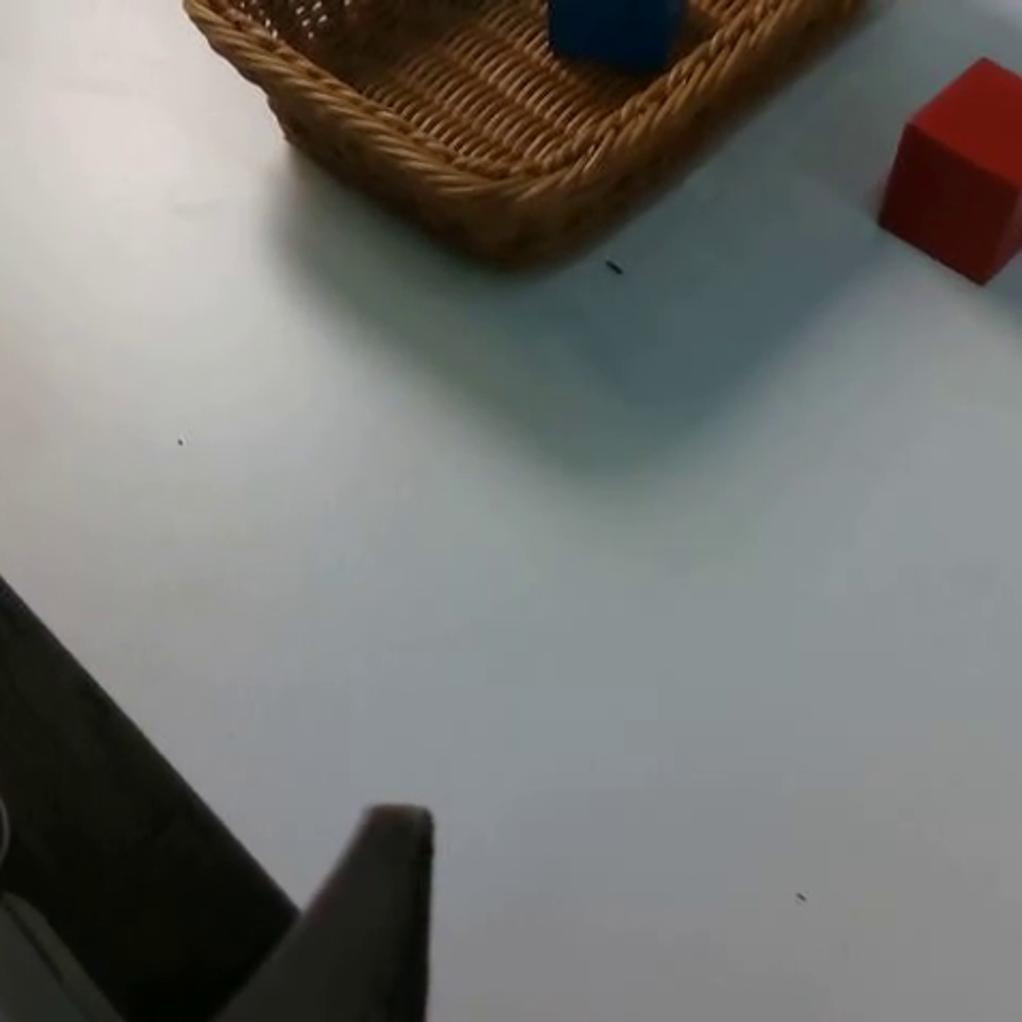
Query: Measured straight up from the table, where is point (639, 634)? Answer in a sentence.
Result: It's 0.0 cm up.
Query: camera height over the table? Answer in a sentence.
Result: It's 37.1 cm up.
